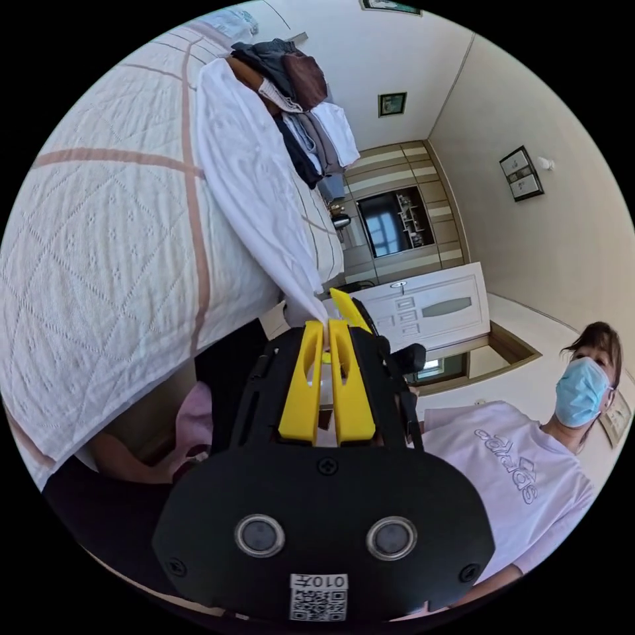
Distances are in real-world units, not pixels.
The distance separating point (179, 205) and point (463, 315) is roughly 256.4 cm.
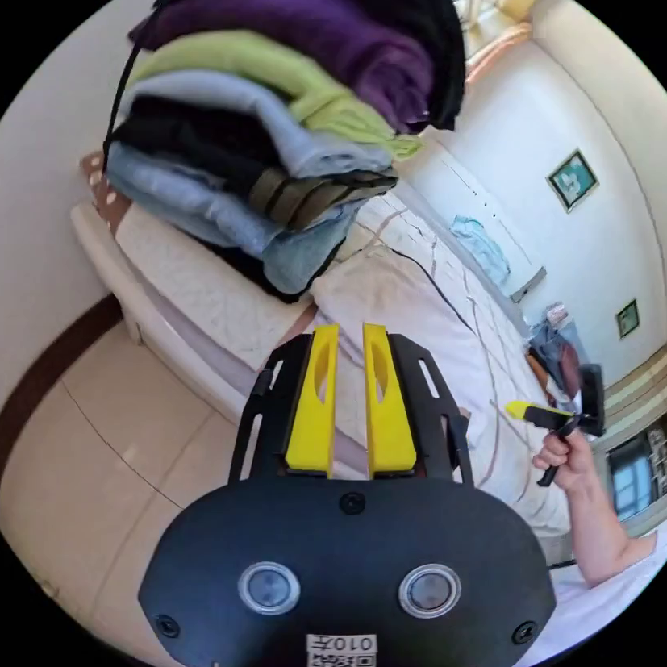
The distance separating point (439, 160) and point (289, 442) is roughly 230.9 cm.
